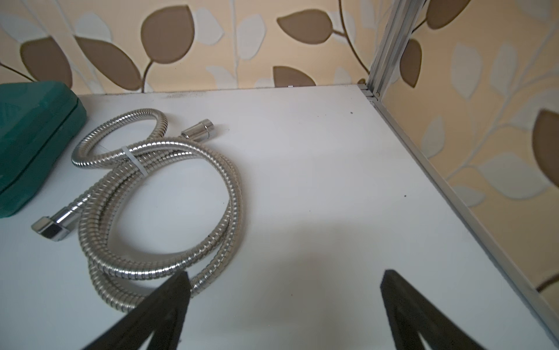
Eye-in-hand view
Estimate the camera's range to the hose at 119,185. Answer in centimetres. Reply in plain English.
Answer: Around 21.7 centimetres.
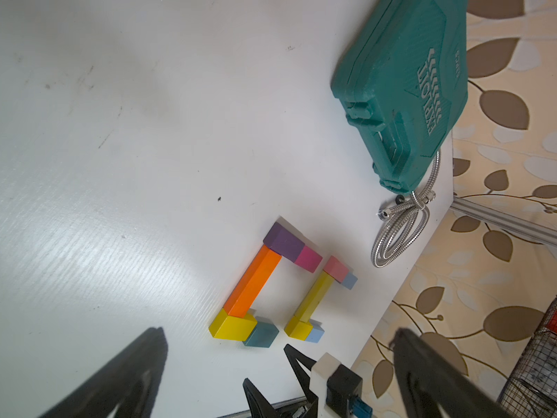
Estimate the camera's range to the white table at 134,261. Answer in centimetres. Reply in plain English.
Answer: Around 20.1 centimetres.
